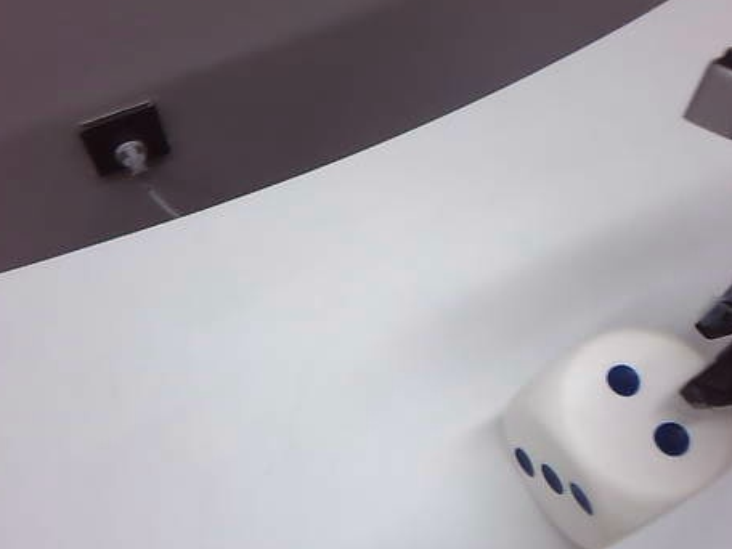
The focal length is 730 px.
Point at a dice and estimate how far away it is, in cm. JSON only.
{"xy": [607, 442], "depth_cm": 31.1}
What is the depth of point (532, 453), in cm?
35.3
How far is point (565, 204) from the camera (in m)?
0.462
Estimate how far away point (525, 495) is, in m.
0.381
